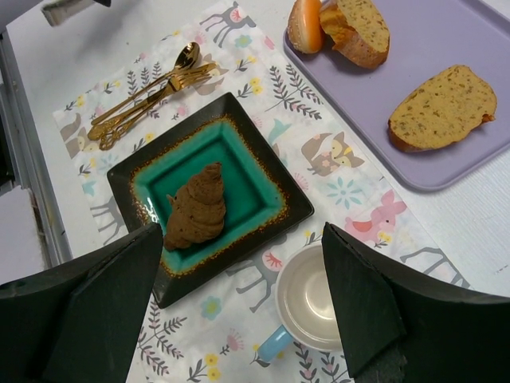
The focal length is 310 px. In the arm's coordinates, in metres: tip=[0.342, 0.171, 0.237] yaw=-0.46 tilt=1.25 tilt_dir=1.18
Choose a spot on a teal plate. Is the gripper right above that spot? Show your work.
Teal plate: at (266, 203)
Going straight down, the gripper lands at: (278, 265)
Error right in the image ≈ -0.026 m
Error up in the image ≈ 0.086 m
Image right, in the arm's axes = (cos(yaw), sin(yaw)) = (cos(-0.46), sin(-0.46)) = (0.896, -0.444)
Image up, in the arm's axes = (-sin(yaw), cos(yaw)) = (0.444, 0.896)
Move = error right × image right + error up × image up = -0.026 × (0.896, -0.444) + 0.086 × (0.444, 0.896) = (0.015, 0.089) m
Target = tip + move = (0.342, 0.171) + (0.015, 0.089) = (0.357, 0.260) m
Length of the move = √(0.015² + 0.089²) = 0.090 m
Lined up (within 0.02 m)? 0.090 ≥ 0.02, so no
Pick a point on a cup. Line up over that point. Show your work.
Cup: at (305, 309)
Going straight down, the gripper lands at: (278, 265)
Error right in the image ≈ 0.019 m
Error up in the image ≈ -0.033 m
Image right, in the arm's axes = (cos(yaw), sin(yaw)) = (cos(-0.46), sin(-0.46)) = (0.896, -0.444)
Image up, in the arm's axes = (-sin(yaw), cos(yaw)) = (0.444, 0.896)
Move = error right × image right + error up × image up = 0.019 × (0.896, -0.444) + (-0.033) × (0.444, 0.896) = (0.002, -0.038) m
Target = tip + move = (0.342, 0.171) + (0.002, -0.038) = (0.344, 0.133) m
Length of the move = √(0.002² + (-0.038)²) = 0.038 m
Lined up already (within 0.02 m)? 0.038 ≥ 0.02, so no
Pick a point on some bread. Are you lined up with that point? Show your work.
Bread: at (454, 101)
Going straight down, the gripper lands at: (278, 265)
Error right in the image ≈ 0.189 m
Error up in the image ≈ 0.180 m
Image right, in the arm's axes = (cos(yaw), sin(yaw)) = (cos(-0.46), sin(-0.46)) = (0.896, -0.444)
Image up, in the arm's axes = (-sin(yaw), cos(yaw)) = (0.444, 0.896)
Move = error right × image right + error up × image up = 0.189 × (0.896, -0.444) + 0.180 × (0.444, 0.896) = (0.249, 0.077) m
Target = tip + move = (0.342, 0.171) + (0.249, 0.077) = (0.591, 0.248) m
Length of the move = √(0.249² + 0.077²) = 0.261 m
Lined up (within 0.02 m)? 0.261 ≥ 0.02, so no
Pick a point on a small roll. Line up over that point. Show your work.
Small roll: at (305, 32)
Going straight down, the gripper lands at: (278, 265)
Error right in the image ≈ 0.035 m
Error up in the image ≈ 0.297 m
Image right, in the arm's axes = (cos(yaw), sin(yaw)) = (cos(-0.46), sin(-0.46)) = (0.896, -0.444)
Image up, in the arm's axes = (-sin(yaw), cos(yaw)) = (0.444, 0.896)
Move = error right × image right + error up × image up = 0.035 × (0.896, -0.444) + 0.297 × (0.444, 0.896) = (0.163, 0.251) m
Target = tip + move = (0.342, 0.171) + (0.163, 0.251) = (0.505, 0.422) m
Length of the move = √(0.163² + 0.251²) = 0.299 m
Lined up already (within 0.02 m)? 0.299 ≥ 0.02, so no
